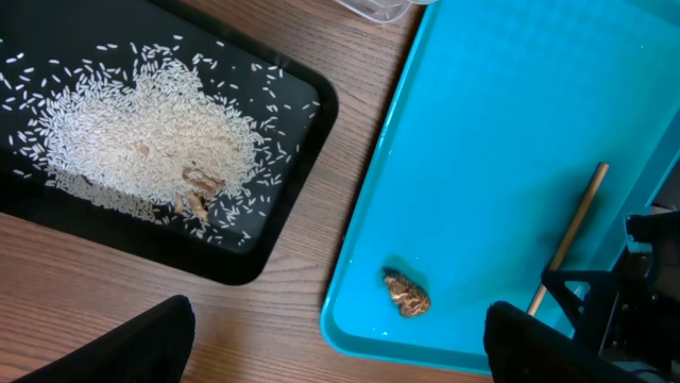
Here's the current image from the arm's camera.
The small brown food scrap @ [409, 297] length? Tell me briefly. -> About 0.048 meters.
